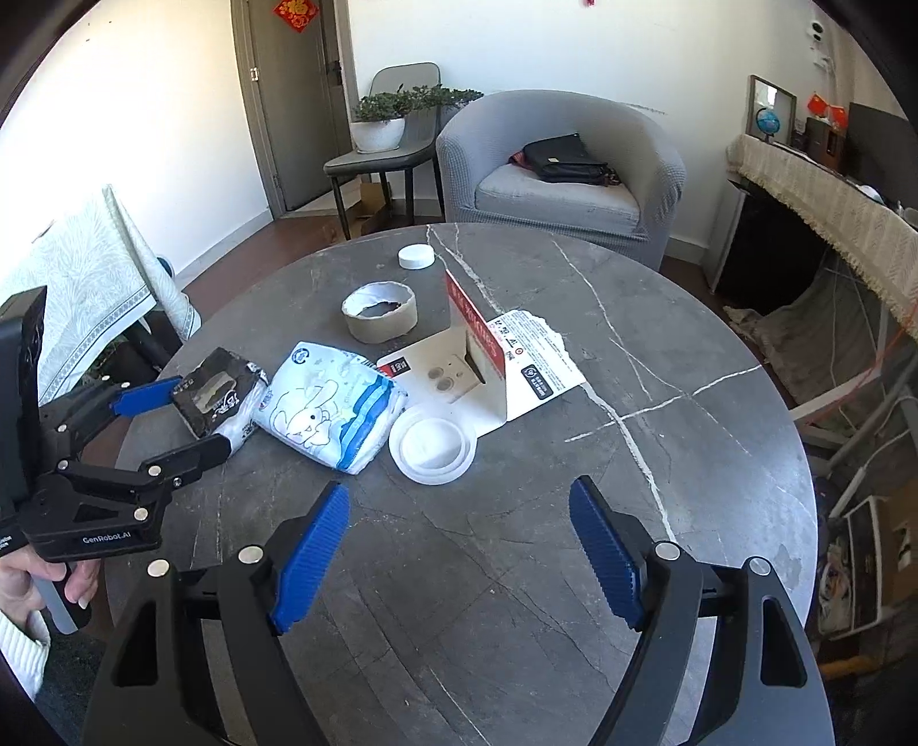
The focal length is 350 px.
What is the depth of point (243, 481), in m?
0.159
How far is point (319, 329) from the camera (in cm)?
23.9
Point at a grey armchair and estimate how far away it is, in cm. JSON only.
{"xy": [629, 218], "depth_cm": 81.0}
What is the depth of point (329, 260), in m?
0.312
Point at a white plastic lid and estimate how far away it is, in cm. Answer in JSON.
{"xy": [419, 255], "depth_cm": 28.4}
